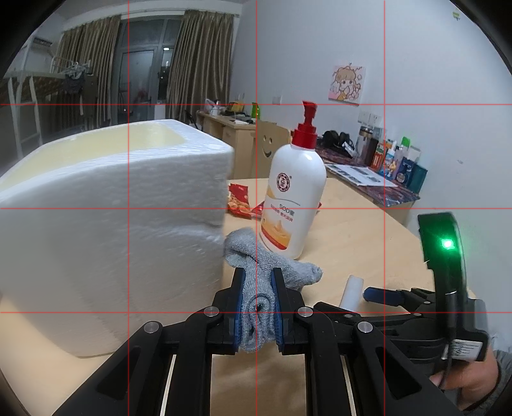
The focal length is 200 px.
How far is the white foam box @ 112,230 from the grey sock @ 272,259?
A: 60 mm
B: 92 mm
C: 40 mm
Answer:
B: 92 mm
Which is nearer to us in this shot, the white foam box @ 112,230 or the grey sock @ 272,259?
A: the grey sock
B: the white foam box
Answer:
B: the white foam box
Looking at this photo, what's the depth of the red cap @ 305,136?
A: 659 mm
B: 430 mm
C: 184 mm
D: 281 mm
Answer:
C: 184 mm
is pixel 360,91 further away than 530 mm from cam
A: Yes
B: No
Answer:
A: Yes
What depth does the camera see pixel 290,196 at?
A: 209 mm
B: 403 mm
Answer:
A: 209 mm
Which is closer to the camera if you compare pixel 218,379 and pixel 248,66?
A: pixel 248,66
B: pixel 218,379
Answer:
B: pixel 218,379
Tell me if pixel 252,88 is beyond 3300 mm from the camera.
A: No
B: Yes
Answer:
A: No
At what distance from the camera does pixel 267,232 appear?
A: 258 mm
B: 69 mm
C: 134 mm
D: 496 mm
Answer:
A: 258 mm
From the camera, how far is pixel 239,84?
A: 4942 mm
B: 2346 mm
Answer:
B: 2346 mm
